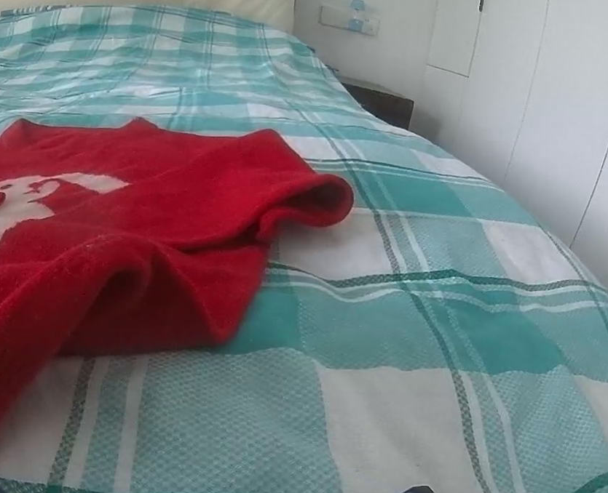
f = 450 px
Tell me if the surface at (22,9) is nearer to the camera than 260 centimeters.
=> yep
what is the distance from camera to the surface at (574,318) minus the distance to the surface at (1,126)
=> roughly -15.2 centimeters
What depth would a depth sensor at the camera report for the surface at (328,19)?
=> roughly 175.1 centimeters
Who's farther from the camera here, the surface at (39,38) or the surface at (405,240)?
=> the surface at (39,38)
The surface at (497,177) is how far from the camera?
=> roughly 141.8 centimeters
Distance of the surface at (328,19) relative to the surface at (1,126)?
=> roughly 162.3 centimeters
